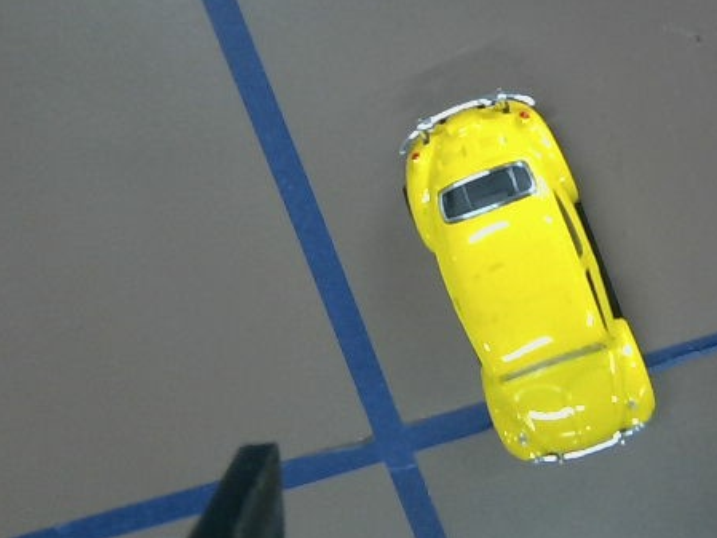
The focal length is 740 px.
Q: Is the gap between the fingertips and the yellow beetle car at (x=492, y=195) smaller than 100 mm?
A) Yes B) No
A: A
